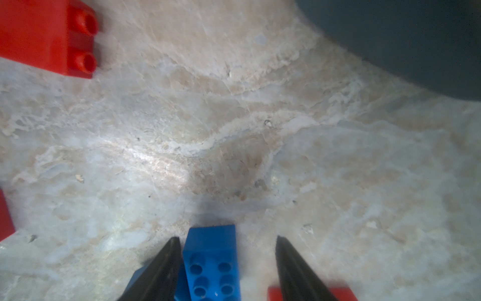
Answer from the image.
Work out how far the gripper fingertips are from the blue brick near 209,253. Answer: 1.1 cm
